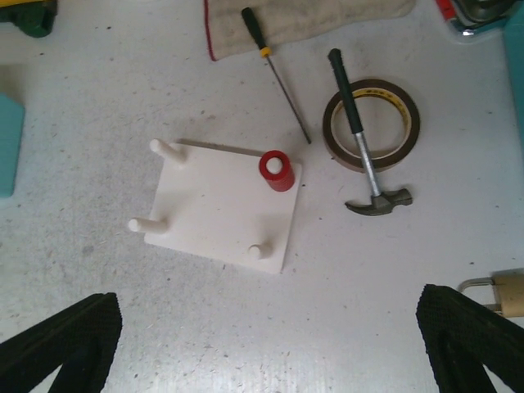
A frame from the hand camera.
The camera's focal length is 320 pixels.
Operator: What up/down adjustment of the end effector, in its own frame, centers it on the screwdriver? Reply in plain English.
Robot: Relative to where the jaws point in the wrist view, the screwdriver is 30 mm up.
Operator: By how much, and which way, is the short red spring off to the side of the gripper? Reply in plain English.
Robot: The sideways correction needed to align the end effector with the short red spring is 10 mm right.
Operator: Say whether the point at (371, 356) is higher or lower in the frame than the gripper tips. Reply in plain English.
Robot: In the frame, the point at (371, 356) appears lower than the gripper tips.
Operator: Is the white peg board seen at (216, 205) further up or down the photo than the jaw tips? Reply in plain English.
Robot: The white peg board seen at (216, 205) is further up in the photo.
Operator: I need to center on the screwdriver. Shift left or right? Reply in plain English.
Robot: Measured against the claw, the screwdriver lies right.
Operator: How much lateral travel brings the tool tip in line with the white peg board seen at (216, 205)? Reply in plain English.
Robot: The lateral move that lines the hand up with the white peg board is 53 mm left.
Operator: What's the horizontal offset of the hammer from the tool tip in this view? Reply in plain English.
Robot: Taken left-right from the claw, the hammer is located 98 mm right.
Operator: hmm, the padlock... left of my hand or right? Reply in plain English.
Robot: To reach the padlock, the hand has to go right.
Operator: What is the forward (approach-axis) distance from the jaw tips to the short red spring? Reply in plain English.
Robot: The forward offset of the short red spring from the gripper's fingertips along the gripper's pointing direction is 198 mm.
